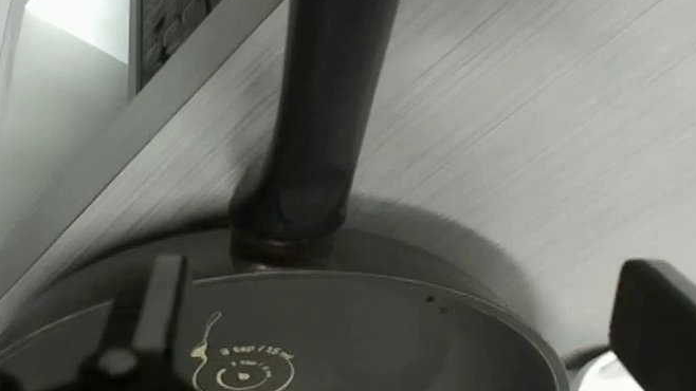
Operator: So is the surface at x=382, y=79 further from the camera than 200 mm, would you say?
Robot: yes
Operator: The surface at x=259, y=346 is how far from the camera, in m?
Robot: Close to 0.411 m.
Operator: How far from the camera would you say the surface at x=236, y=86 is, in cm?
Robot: Around 29.0 cm.
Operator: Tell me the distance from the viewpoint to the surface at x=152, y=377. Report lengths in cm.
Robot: It's roughly 11.0 cm from the lens.
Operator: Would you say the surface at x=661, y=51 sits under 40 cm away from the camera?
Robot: yes
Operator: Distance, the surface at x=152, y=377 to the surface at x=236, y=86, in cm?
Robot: Looks like 19.3 cm.
